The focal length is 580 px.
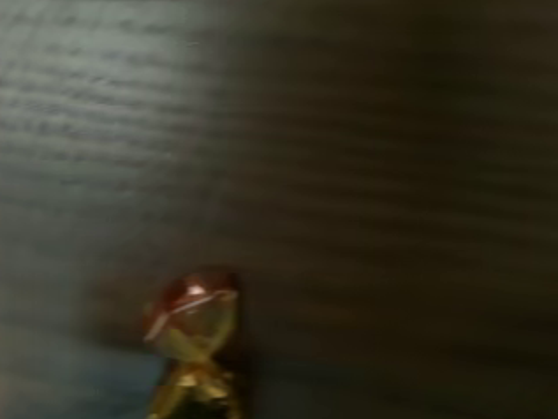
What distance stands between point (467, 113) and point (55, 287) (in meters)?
0.086

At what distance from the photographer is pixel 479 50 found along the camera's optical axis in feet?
0.354

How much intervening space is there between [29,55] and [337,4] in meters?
0.056

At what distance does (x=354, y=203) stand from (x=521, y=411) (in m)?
0.057

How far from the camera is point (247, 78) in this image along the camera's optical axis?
0.107 m

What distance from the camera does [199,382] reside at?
0.361 ft

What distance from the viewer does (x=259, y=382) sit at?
0.119m

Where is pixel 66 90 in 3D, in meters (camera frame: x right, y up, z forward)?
(-0.040, 0.022, 0.106)

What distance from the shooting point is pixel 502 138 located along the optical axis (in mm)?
111

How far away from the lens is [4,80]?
0.105m

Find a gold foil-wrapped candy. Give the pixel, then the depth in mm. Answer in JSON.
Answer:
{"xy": [194, 414], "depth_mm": 110}

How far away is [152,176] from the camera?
4.32 inches

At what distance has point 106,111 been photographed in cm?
10.7

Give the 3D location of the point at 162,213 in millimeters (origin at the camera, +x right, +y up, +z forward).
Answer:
(-23, -1, 111)

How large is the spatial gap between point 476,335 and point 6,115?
10.2 cm
